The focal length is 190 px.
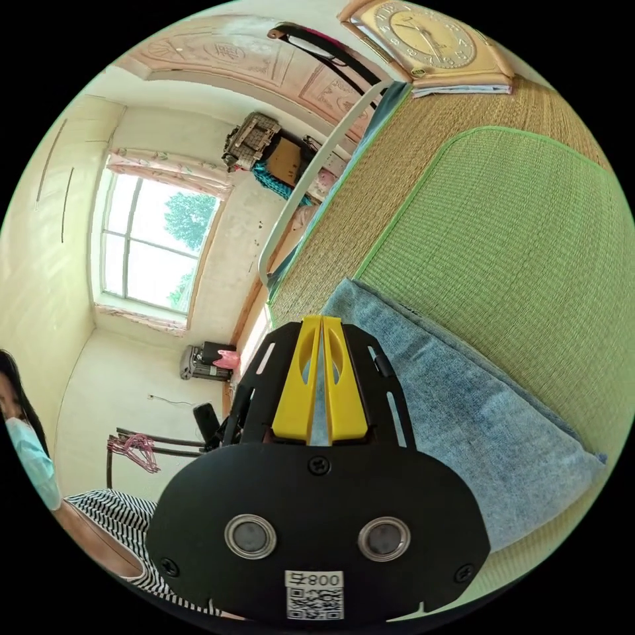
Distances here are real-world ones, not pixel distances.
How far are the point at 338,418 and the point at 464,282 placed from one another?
9.36 inches

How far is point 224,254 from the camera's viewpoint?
2.813 m

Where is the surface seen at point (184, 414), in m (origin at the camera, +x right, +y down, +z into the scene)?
(-2.913, 1.952, 3.056)

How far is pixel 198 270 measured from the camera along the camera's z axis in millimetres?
2827

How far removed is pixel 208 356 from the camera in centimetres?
365.4

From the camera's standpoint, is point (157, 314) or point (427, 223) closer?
point (427, 223)

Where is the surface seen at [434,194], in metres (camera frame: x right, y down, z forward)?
(0.199, -0.223, 0.239)

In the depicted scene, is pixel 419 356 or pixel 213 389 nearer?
pixel 419 356

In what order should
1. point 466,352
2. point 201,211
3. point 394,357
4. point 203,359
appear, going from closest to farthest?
point 466,352 < point 394,357 < point 201,211 < point 203,359

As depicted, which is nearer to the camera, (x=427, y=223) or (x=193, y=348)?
(x=427, y=223)

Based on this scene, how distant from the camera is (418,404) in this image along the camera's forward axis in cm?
18.1

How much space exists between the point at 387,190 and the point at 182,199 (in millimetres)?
3371

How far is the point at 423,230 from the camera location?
0.254 m

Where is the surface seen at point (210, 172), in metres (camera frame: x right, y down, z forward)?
(-1.561, -2.146, 1.844)

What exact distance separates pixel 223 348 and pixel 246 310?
3.824ft

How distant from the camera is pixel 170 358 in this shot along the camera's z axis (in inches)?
141.53

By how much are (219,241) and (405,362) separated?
10.873 ft

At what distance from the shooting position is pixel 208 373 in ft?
12.498

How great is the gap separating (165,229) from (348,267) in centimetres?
364.0

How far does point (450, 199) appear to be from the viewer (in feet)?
0.700

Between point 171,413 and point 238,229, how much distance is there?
3867 mm

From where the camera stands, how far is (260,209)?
2530mm

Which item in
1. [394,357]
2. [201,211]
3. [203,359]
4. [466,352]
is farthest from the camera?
[203,359]
